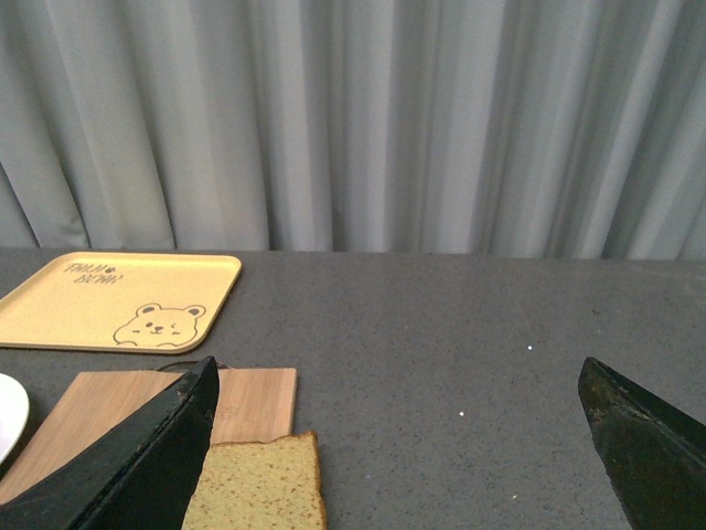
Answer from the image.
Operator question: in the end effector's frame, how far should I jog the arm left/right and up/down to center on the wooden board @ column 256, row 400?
10.8cm left, 26.9cm down.
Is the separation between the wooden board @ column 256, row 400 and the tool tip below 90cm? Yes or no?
Yes.
